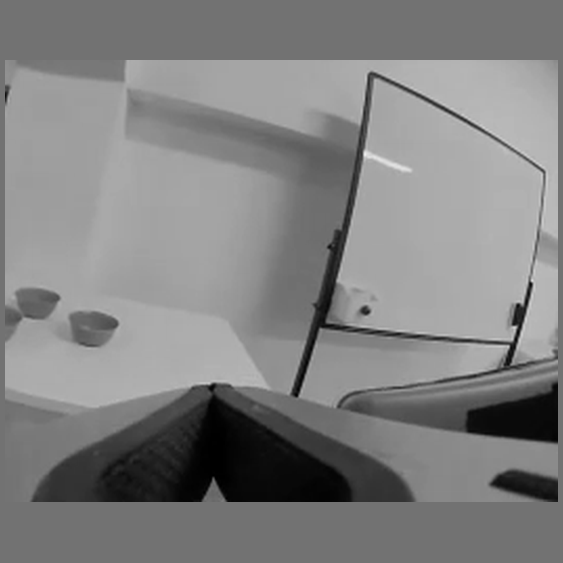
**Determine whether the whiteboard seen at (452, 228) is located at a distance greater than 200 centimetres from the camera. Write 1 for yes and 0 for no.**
0

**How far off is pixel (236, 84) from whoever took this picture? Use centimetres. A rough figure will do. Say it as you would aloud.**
Ninety-seven centimetres

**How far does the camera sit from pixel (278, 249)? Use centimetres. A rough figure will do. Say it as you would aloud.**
One hundred thirty-two centimetres

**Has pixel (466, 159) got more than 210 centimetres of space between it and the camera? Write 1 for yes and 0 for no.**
0

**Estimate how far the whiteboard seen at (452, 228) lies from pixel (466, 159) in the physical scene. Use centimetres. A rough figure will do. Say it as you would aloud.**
Twenty-nine centimetres

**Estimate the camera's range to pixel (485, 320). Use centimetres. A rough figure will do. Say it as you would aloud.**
One hundred forty-four centimetres

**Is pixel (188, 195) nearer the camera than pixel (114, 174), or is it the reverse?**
Pixel (114, 174)

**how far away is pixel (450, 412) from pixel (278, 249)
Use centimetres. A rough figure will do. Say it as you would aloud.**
One hundred twenty-four centimetres

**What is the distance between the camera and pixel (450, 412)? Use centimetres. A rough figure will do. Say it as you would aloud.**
Ten centimetres

